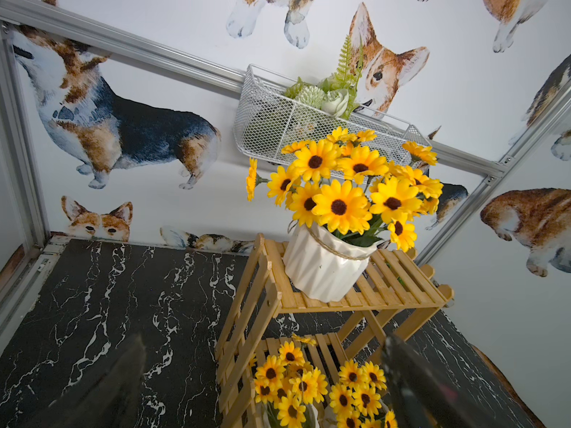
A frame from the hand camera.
1. How far are the pincers' tips from the sunflower pot @ (x=326, y=264)? Round it. Write numbers in words.
seventeen centimetres
